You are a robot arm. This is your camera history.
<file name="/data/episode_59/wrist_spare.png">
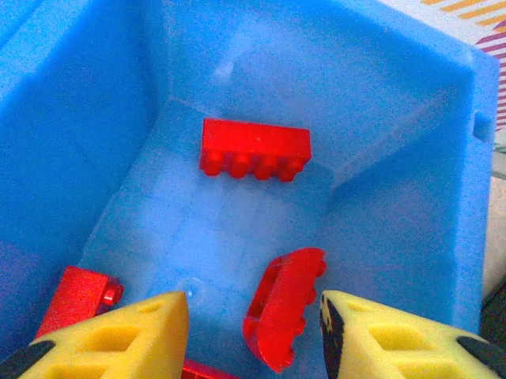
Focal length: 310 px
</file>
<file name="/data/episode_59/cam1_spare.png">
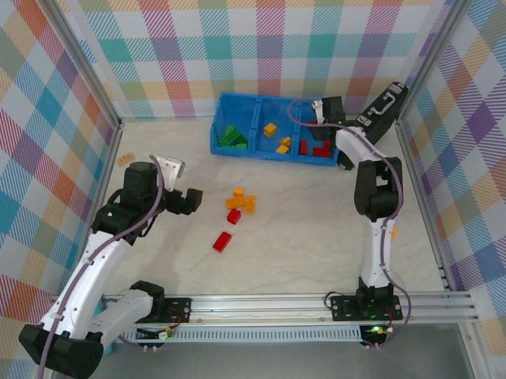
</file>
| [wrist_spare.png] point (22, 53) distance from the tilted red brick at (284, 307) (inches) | 5.6 |
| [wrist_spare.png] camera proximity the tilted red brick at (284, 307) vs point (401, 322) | point (401, 322) |
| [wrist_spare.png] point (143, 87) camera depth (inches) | 6.1 |
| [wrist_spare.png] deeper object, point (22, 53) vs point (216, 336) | point (216, 336) |
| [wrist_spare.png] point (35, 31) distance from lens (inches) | 3.3 |
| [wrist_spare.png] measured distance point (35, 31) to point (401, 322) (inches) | 4.7 |
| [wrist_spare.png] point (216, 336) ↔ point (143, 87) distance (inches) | 5.5 |
